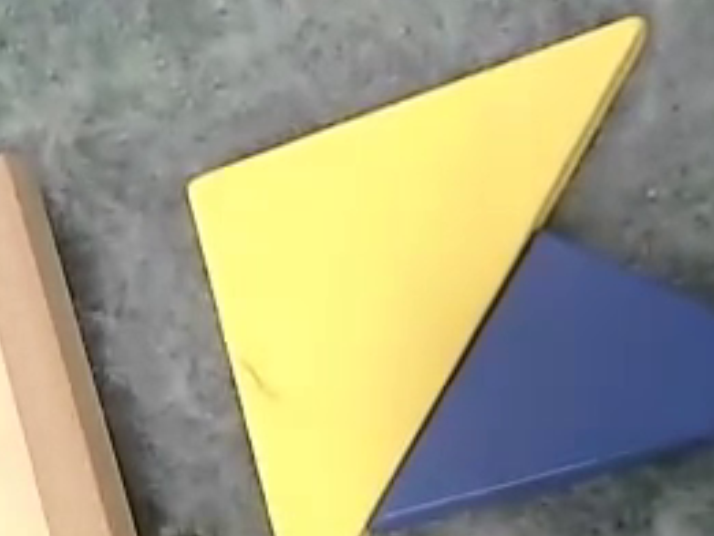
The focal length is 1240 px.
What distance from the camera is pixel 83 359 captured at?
0.196 metres

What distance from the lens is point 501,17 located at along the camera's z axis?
0.190 meters

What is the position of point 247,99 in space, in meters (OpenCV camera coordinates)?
(-0.017, -0.027, 0.198)

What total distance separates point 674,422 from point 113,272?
89 millimetres

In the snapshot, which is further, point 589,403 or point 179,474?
point 179,474

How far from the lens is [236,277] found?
184 mm

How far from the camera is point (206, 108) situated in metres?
0.200

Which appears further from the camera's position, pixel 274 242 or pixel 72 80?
pixel 72 80

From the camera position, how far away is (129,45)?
206 mm

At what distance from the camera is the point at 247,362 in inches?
7.14

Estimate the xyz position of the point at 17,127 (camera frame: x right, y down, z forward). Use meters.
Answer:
(-0.057, -0.024, 0.208)

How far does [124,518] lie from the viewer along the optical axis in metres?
0.187

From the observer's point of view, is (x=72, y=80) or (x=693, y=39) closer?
(x=693, y=39)

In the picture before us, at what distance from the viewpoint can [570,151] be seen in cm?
17.6

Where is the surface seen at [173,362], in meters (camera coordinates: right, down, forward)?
(-0.029, 0.015, 0.193)

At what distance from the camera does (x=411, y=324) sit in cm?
17.6

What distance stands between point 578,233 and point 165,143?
67 mm

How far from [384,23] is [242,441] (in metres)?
0.068

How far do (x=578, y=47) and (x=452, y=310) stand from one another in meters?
0.040

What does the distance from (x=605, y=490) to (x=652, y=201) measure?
4.1 centimetres

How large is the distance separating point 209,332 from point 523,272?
50 millimetres
